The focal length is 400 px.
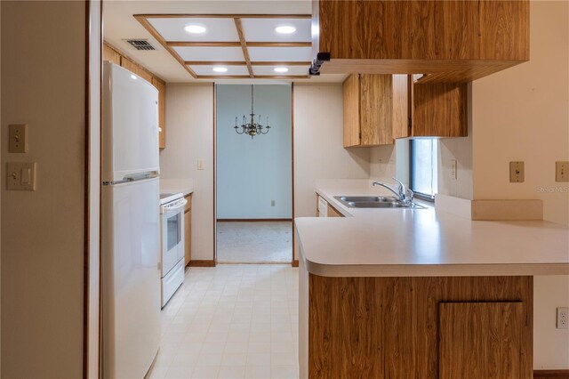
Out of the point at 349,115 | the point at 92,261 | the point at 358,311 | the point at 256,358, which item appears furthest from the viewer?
the point at 349,115

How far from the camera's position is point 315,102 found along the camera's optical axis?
454cm

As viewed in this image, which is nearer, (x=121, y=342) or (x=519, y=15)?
(x=519, y=15)

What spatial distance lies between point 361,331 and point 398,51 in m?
0.98

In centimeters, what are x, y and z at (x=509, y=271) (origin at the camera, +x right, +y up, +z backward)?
(64, -23, -112)

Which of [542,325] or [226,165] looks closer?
[542,325]

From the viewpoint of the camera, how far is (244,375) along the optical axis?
2.19 meters

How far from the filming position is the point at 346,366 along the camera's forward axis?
132 centimetres

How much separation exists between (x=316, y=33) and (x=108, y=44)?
7.08ft

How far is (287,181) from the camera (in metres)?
7.62

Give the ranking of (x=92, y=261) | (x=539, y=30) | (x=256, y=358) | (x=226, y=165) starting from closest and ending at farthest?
1. (x=92, y=261)
2. (x=539, y=30)
3. (x=256, y=358)
4. (x=226, y=165)

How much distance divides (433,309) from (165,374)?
160cm

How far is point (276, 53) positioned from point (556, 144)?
2.10 m

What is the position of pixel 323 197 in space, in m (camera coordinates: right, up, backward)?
(0.38, -0.08, -3.88)

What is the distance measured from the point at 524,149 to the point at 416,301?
44.0 inches

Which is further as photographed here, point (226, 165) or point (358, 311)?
point (226, 165)

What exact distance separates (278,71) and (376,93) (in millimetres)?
1035

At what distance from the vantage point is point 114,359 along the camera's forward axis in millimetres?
1778

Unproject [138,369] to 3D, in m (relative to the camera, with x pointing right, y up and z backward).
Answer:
(-0.75, -0.92, -2.04)

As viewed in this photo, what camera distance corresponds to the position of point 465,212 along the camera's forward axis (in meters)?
2.02

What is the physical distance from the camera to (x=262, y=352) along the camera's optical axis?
2461 mm

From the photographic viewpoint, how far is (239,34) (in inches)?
109

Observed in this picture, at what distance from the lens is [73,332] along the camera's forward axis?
5.05ft
